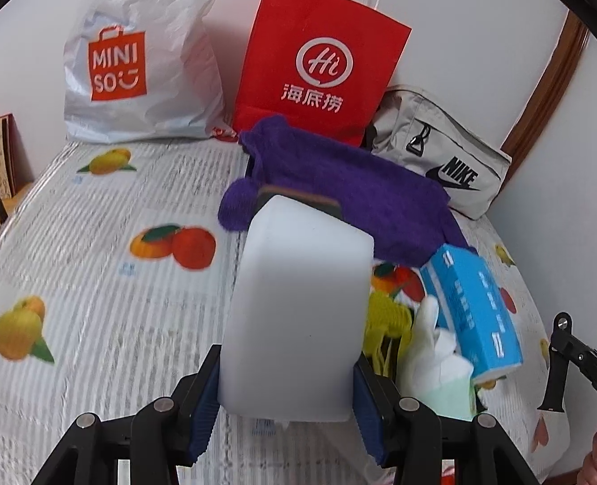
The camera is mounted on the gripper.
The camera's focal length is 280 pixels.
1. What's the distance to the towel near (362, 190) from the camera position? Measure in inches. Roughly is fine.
16 in
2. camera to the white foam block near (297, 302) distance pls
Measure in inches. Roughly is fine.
4 in
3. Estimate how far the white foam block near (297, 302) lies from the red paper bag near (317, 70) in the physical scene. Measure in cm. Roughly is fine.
39 cm
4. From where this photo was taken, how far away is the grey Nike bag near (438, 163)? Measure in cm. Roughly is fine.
45 cm
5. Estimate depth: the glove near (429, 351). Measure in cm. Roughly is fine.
17 cm
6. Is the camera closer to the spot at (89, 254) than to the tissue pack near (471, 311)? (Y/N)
Y
